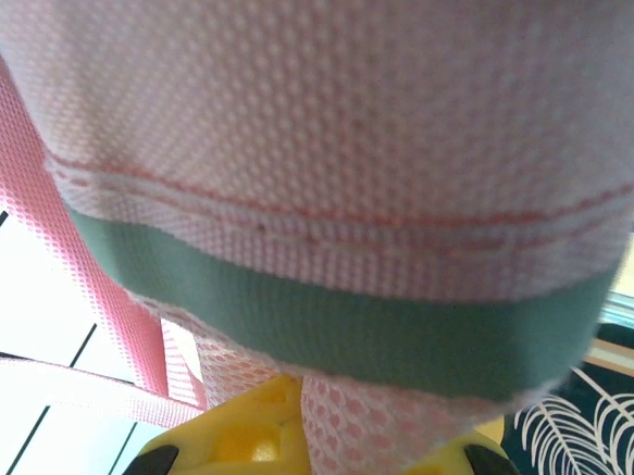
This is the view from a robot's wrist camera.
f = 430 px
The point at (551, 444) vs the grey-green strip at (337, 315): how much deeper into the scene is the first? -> ~24.4 in
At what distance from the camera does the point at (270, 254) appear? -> ~2.3 in
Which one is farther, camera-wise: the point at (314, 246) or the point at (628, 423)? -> the point at (628, 423)
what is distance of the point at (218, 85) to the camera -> ~2.1 in
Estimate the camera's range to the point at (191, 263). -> ~2.5 in
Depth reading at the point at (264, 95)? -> ~2.1 in
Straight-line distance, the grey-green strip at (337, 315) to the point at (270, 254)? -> ~0.5 in
